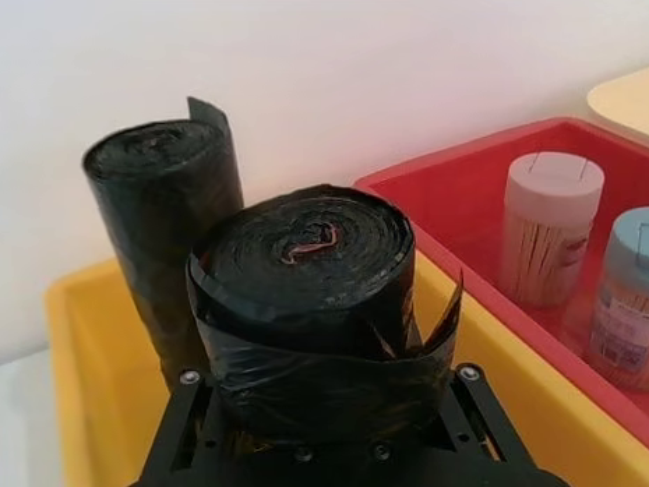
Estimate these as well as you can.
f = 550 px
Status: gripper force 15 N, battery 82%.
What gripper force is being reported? The gripper force is 15 N.
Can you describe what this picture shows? A gripper is at a roll of black plastic over a yellow bin, with another black roll behind it and two tubs of thin sticks in a red bin to the right.
pixel (281, 242) further from lens than the garbage bag seen at (300, 306)
(yes/no) Yes
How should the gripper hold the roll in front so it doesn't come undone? Gently around its sides, keeping the loose end wrapped
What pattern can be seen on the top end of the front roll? A spiral of wound layers
